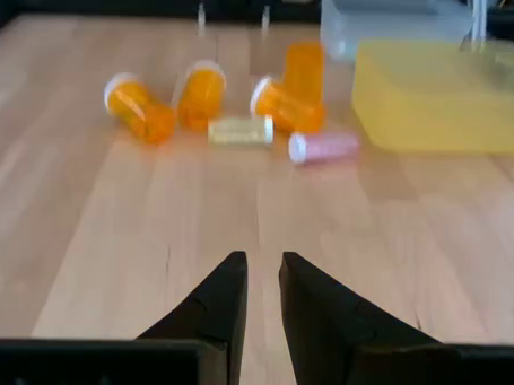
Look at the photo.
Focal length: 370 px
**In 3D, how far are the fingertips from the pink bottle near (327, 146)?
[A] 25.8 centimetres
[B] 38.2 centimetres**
[A]

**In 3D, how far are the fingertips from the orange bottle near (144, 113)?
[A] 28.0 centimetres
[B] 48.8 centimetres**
[A]

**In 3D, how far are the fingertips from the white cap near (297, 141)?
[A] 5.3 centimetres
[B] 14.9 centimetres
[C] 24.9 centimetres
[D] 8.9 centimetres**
[C]

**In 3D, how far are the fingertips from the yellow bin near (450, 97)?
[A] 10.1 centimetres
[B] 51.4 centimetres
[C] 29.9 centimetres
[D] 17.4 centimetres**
[C]

